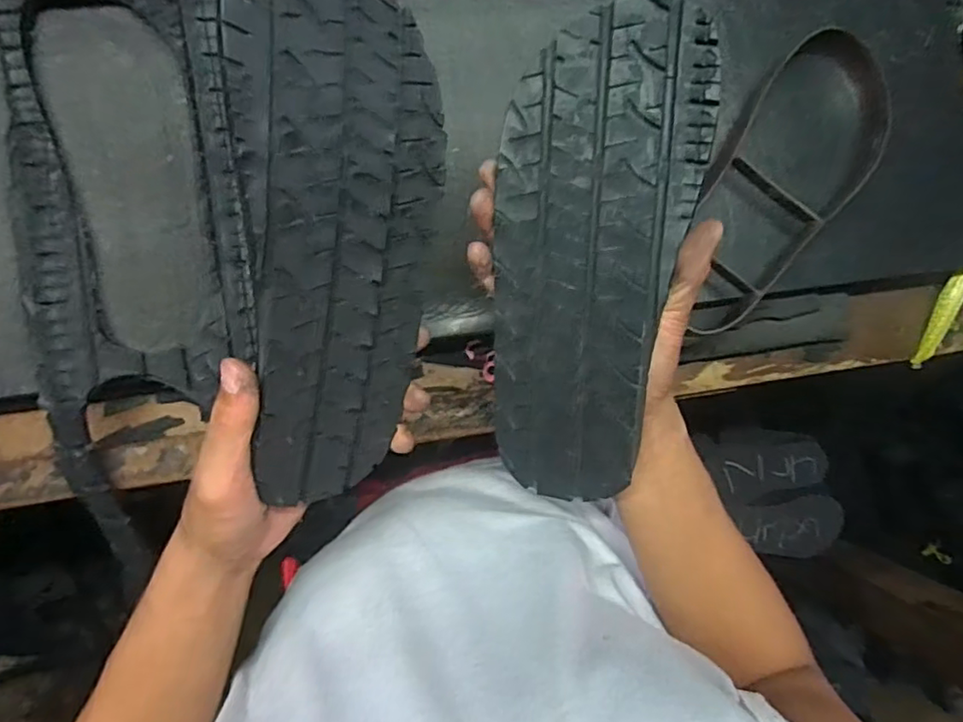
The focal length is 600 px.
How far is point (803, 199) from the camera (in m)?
0.49
